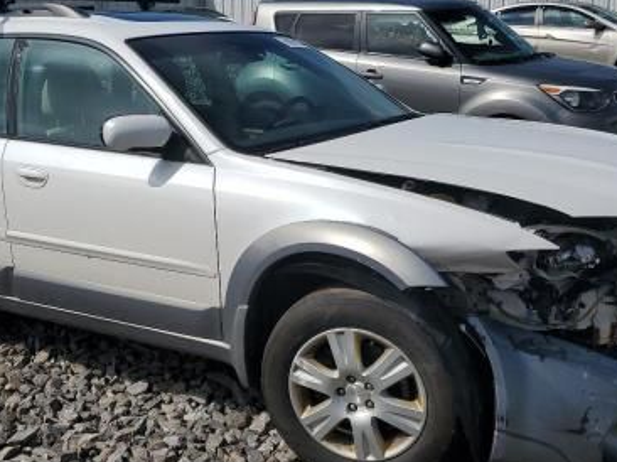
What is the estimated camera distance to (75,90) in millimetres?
3977

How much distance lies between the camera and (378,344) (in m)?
3.12

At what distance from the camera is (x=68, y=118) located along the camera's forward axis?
3.95 m

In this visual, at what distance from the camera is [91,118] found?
3.89 meters

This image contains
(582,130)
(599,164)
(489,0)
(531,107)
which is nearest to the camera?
(599,164)

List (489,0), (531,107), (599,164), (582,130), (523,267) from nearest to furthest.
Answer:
1. (523,267)
2. (599,164)
3. (582,130)
4. (531,107)
5. (489,0)

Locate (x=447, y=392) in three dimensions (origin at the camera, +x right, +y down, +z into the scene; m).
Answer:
(0.46, 0.53, 2.94)

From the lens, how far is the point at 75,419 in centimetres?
387

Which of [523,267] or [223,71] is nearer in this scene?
[523,267]

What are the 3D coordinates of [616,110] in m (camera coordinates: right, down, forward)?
(2.77, -1.09, 8.22)

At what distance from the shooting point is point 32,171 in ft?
12.8

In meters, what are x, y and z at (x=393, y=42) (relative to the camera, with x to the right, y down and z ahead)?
(0.82, -1.81, 8.70)

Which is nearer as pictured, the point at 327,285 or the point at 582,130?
the point at 327,285

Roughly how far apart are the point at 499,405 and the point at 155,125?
1661 mm

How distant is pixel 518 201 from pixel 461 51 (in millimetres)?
5594

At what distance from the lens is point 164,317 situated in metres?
3.62

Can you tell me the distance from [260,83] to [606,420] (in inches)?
83.0

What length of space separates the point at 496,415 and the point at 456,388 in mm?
157

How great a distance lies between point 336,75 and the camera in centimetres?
459

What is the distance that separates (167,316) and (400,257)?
1.13 m

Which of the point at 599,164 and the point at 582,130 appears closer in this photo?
the point at 599,164

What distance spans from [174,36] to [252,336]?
1515 mm

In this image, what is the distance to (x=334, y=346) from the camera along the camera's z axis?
315 cm
